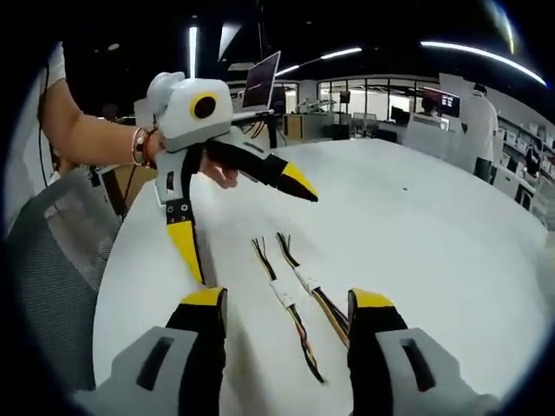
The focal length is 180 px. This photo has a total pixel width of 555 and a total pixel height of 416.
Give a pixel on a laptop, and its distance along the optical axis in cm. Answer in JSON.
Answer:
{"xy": [265, 78], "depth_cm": 57.3}

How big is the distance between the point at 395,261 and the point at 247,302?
0.171m

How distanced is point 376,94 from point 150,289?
663.5 centimetres

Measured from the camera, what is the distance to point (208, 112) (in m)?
0.142

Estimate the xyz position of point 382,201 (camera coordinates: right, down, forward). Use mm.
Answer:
(184, -18, 304)

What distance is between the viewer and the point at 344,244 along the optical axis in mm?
218

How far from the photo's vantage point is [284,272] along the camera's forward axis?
18.7cm

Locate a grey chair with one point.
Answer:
(52, 251)

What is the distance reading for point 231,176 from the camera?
20.8 centimetres

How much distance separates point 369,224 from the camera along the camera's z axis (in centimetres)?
24.9

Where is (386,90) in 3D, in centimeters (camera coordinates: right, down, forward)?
(328.3, -384.9, 422.1)

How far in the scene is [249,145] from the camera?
0.193 meters

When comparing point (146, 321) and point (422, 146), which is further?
point (422, 146)

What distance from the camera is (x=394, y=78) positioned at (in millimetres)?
3764

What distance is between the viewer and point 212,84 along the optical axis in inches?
5.04

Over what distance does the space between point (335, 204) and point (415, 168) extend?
410 mm

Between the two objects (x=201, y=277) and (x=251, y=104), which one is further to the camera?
(x=251, y=104)

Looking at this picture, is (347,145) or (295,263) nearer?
(295,263)

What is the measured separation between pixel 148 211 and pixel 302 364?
15.42 inches
